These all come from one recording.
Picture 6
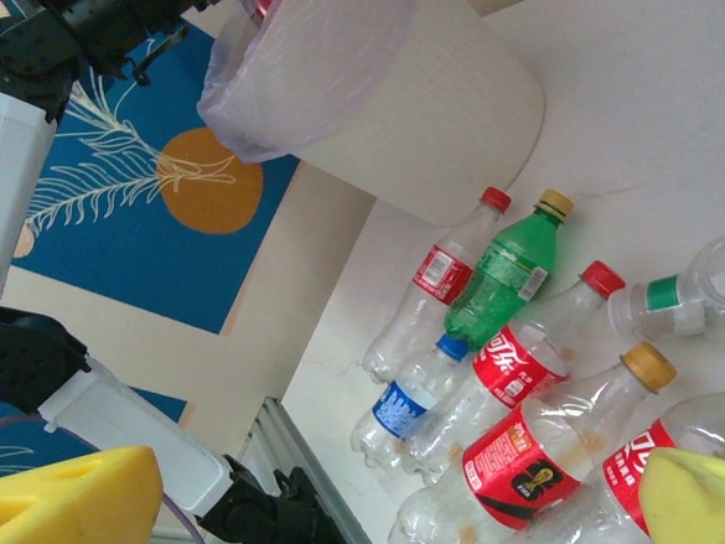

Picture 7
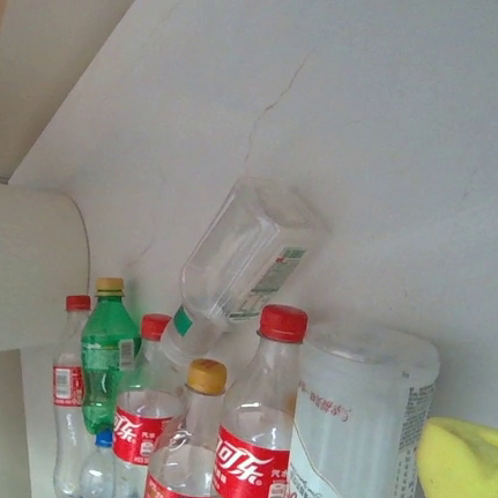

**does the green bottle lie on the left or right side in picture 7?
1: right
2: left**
2

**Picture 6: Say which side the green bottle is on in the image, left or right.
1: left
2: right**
2

